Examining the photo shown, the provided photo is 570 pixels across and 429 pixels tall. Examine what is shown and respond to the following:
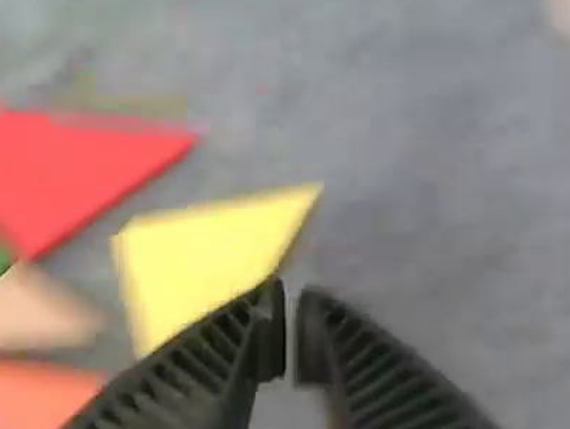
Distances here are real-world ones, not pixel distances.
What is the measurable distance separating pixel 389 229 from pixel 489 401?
6.7 centimetres

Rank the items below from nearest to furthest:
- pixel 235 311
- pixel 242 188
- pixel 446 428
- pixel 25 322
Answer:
pixel 446 428 < pixel 235 311 < pixel 25 322 < pixel 242 188

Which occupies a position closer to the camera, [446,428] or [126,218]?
[446,428]

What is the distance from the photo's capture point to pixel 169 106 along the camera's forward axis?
0.728ft

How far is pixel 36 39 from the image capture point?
0.709 ft

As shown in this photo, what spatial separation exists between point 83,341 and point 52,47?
96mm

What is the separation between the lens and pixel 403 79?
241mm

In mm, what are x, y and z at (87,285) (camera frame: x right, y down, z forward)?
(-60, 22, 205)

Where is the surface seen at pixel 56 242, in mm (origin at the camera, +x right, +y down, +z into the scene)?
(-70, 8, 205)

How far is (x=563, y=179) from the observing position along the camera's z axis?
245 millimetres

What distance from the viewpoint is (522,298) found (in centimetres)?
23.2

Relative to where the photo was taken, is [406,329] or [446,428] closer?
[446,428]

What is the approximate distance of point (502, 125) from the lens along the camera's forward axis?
0.245 m

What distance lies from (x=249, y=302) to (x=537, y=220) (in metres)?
0.158

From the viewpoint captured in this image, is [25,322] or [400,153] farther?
[400,153]

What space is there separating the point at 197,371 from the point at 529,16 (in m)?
0.221

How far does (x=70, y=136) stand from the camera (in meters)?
0.212

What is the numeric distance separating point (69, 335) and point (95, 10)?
0.354 ft

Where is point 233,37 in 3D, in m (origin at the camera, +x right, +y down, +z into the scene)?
(-0.019, -0.064, 0.231)

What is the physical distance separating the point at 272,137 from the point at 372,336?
4.99 inches

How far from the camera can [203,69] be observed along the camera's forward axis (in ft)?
0.744

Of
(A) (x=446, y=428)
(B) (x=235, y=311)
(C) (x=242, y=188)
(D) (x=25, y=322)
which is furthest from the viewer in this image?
(C) (x=242, y=188)

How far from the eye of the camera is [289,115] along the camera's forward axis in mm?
229
